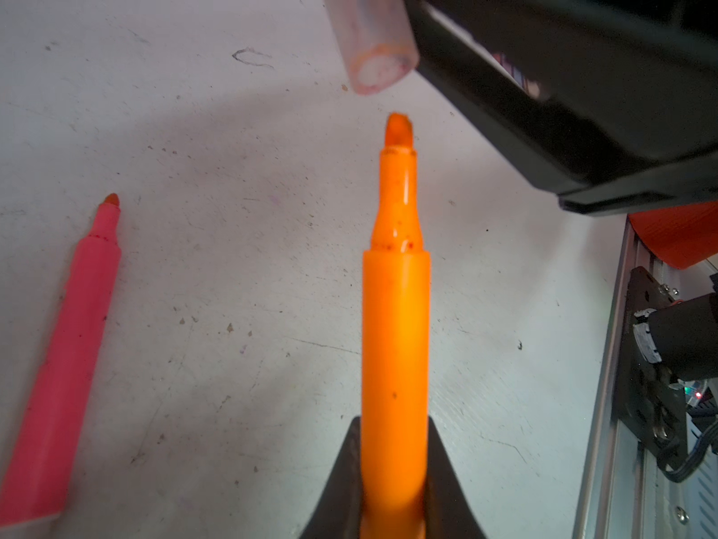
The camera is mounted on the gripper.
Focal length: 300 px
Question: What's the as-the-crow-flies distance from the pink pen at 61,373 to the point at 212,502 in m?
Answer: roughly 0.071 m

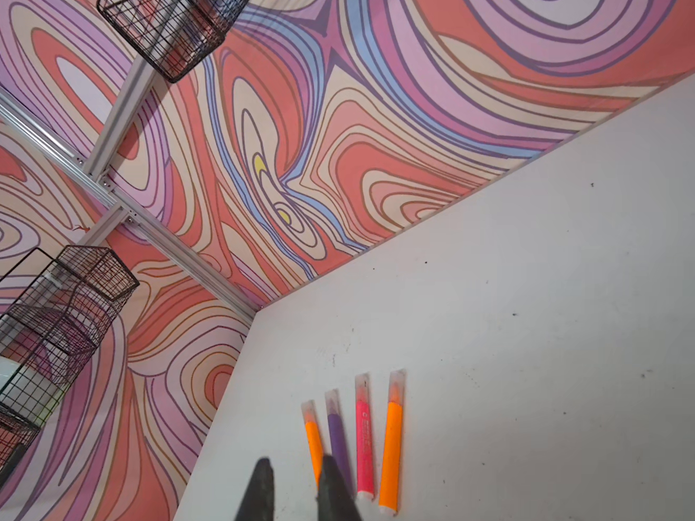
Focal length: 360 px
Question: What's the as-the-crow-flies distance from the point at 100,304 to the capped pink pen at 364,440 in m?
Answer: roughly 0.530 m

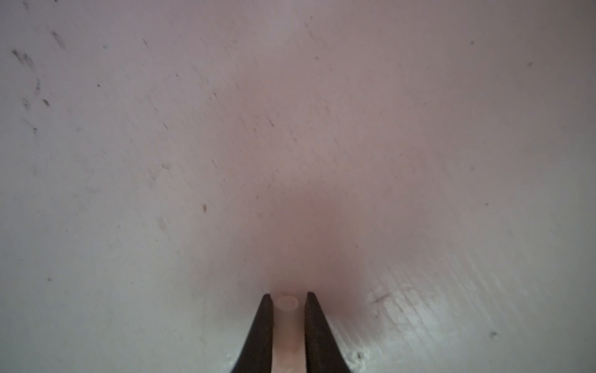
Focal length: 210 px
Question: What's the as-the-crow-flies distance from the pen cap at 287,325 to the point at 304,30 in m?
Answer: roughly 0.128 m

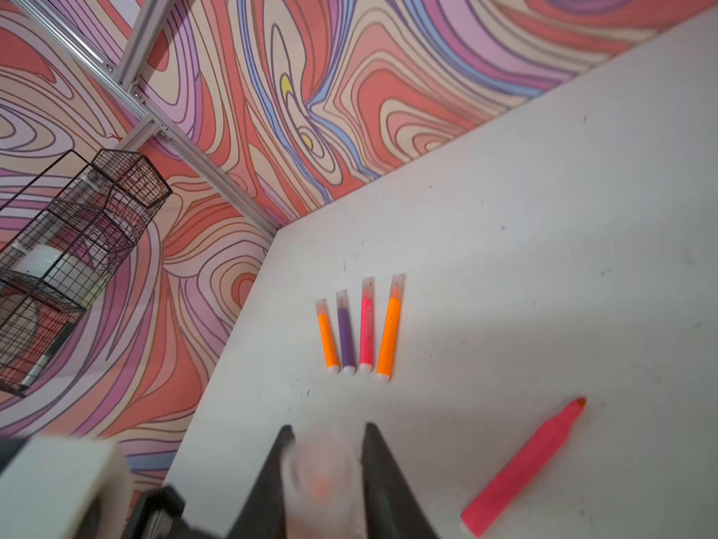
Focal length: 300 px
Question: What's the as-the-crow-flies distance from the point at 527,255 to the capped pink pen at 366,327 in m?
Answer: roughly 0.192 m

